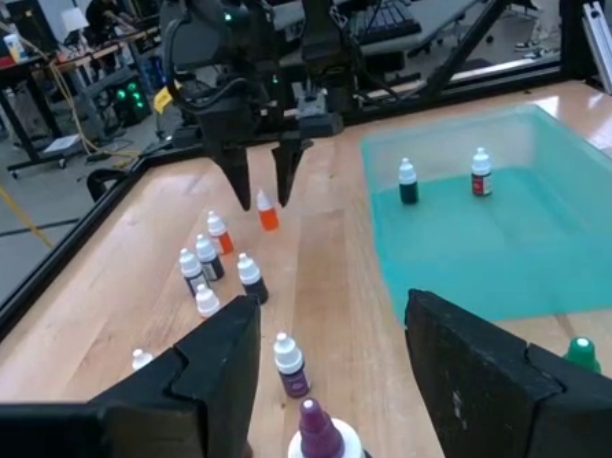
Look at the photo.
How far ahead of your fingertips is the orange bottle at (264, 206), counting only the way the gripper faces?
A: 227 mm
B: 379 mm
B
For the next grasp on the orange bottle at (264, 206), shift left or shift right?
A: left
B: right
A
